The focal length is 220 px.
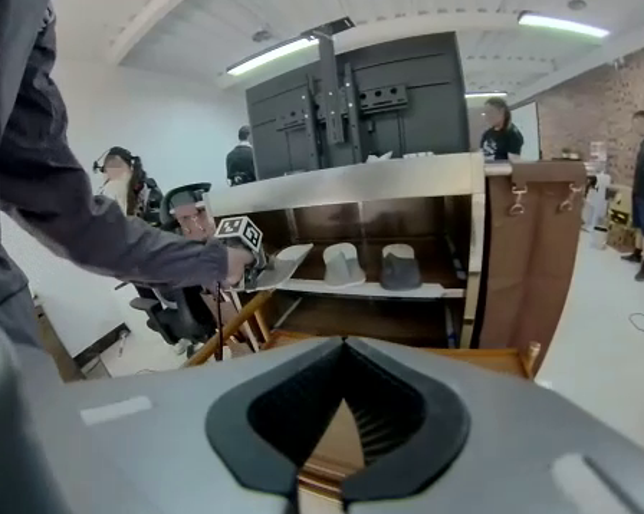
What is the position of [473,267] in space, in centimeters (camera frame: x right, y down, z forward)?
(31.7, 3.0, 39.6)

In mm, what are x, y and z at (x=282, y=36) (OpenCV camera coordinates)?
(-562, -2610, 1846)

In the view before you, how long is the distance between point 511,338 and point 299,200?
0.679 metres

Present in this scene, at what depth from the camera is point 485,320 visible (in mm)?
459

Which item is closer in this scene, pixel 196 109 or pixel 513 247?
pixel 513 247

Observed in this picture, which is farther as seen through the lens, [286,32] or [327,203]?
[286,32]

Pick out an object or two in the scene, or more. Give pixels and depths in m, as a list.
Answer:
- dark slipper (401,267): 0.528 m

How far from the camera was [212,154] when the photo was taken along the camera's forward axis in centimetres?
262.4

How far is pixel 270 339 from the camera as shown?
610 mm

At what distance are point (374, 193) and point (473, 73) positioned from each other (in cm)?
526.6

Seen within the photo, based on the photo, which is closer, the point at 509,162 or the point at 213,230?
the point at 509,162

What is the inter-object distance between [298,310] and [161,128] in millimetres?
2619

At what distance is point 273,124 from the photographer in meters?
1.071

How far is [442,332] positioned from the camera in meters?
0.741

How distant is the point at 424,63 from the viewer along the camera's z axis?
659mm

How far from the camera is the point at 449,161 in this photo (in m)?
0.330

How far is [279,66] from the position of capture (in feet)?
8.002

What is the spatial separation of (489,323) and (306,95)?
1.103m
